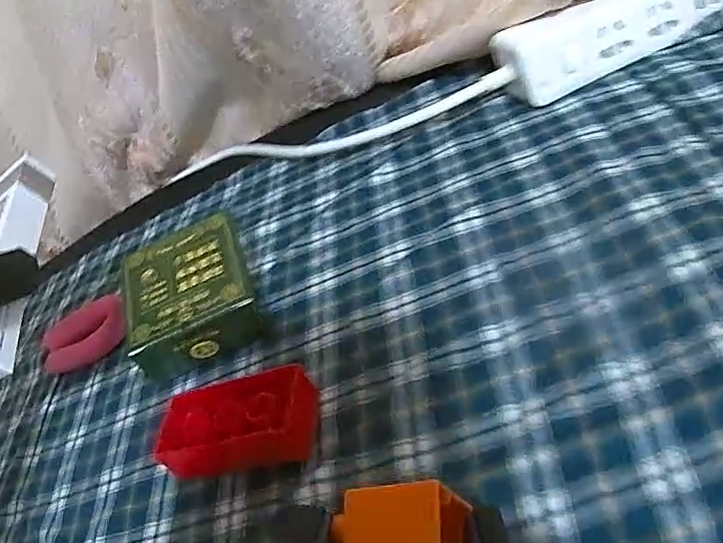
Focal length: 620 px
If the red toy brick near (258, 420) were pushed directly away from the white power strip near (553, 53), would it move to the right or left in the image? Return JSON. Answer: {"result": "left"}
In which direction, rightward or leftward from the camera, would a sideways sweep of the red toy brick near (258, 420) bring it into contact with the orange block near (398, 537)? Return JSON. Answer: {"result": "rightward"}
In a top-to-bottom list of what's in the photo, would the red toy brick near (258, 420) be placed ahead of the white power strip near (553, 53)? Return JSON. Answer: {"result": "no"}
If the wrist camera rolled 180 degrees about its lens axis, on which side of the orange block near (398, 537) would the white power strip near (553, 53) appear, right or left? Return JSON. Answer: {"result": "left"}
